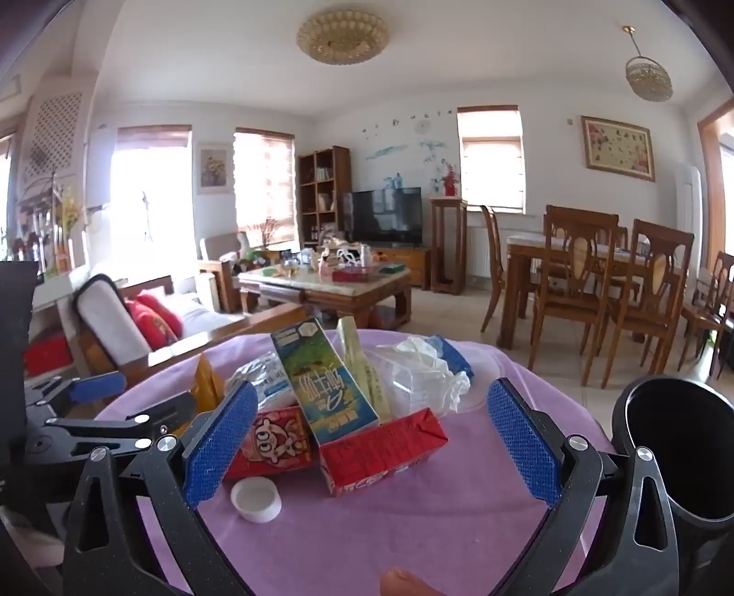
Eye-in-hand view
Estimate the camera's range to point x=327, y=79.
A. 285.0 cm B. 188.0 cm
A.
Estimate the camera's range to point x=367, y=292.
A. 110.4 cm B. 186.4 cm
B.
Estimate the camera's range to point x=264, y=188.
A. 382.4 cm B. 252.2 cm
A.
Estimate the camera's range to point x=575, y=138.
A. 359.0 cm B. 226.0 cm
B.
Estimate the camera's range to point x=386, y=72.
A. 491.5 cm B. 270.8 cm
B.
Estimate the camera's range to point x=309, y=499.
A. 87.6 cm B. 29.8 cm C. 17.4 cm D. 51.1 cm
C.
